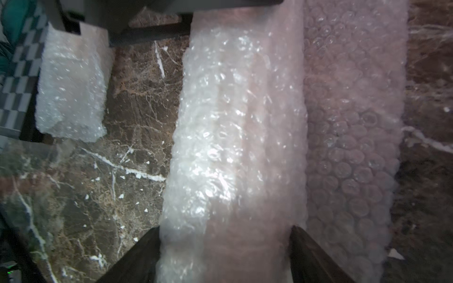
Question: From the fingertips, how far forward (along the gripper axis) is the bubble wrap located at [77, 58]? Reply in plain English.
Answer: The forward offset of the bubble wrap located at [77, 58] from the gripper's fingertips along the gripper's axis is 16.5 centimeters.

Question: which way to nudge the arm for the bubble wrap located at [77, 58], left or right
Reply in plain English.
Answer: Relative to the gripper, the bubble wrap located at [77, 58] is on the left.

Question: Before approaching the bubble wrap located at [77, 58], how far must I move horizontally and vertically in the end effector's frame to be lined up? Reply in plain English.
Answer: To line the gripper up with the bubble wrap located at [77, 58] in its own frame, it should move 19.1 centimeters left and 9.0 centimeters up.

